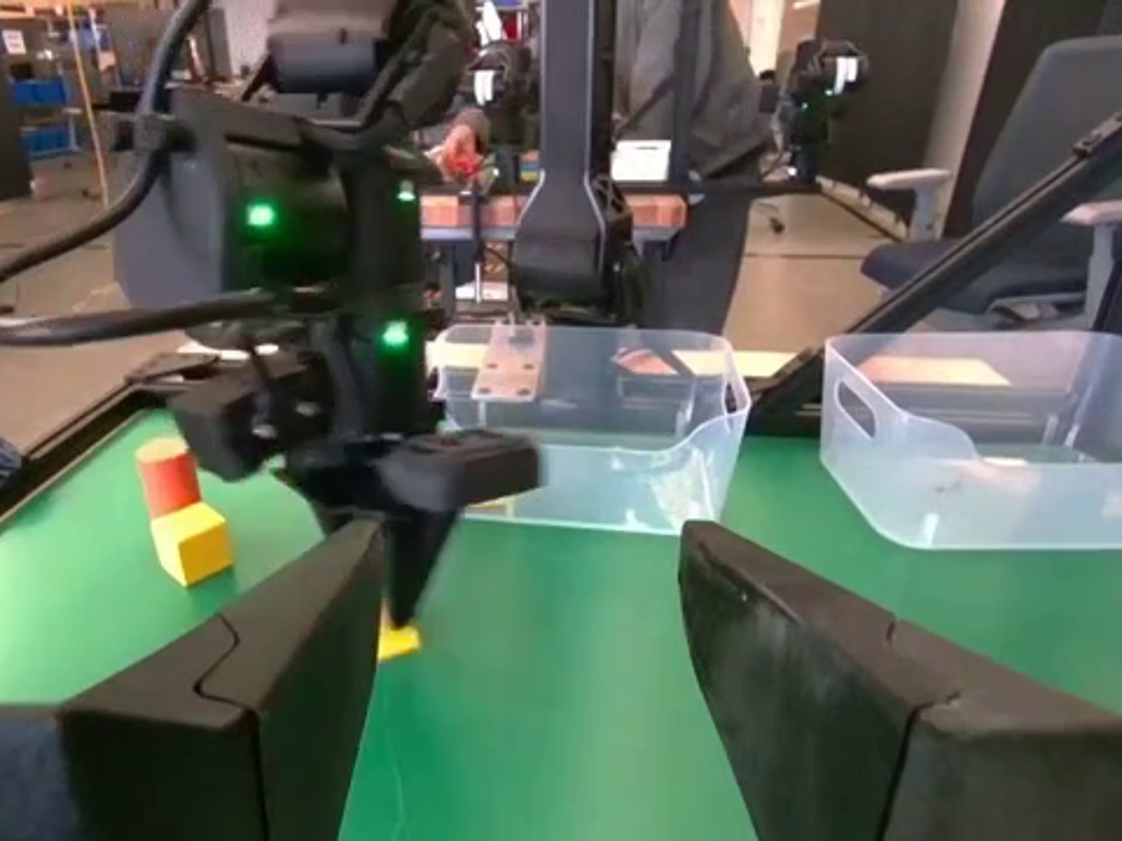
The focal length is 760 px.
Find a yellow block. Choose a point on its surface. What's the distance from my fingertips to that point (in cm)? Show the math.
Where the fingertips would meet: at (540, 559), depth ~ 11.0 cm
Yellow block: at (192, 540), depth ~ 40.0 cm
Forward = object depth - fingertip depth = 40.0 - 11.0 = 29.0 cm
Right of the fingertips ~ -15.7 cm
Down from the fingertips ~ 4.1 cm
Total distance = sqrt(forward**2 + right**2 + down**2) = sqrt(29.0**2 + (-15.7)**2 + 4.1**2) = 33.2 cm
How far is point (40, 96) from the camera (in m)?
4.497
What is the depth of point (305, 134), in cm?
27.1
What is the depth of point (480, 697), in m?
0.332
